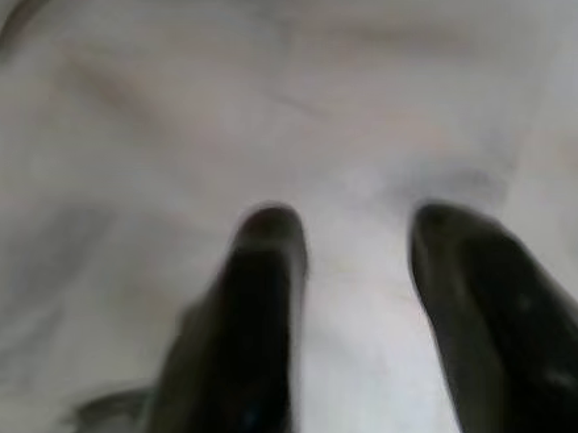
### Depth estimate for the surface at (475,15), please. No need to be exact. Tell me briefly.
The surface at (475,15) lies at roughly 862mm from the camera.

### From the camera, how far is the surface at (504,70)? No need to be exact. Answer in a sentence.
From where the picture was taken, the surface at (504,70) is about 860mm away.

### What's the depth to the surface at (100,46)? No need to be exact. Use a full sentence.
The camera's distance to the surface at (100,46) comes out to 858mm.

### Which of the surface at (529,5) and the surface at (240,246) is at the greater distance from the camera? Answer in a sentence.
Looking at the surface at (529,5) and the surface at (240,246), the one further back is the surface at (529,5).

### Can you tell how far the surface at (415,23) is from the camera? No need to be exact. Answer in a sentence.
The distance between the lens and the surface at (415,23) is 861mm.

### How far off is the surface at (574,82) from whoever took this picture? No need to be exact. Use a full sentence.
The camera's distance to the surface at (574,82) comes out to 860mm.

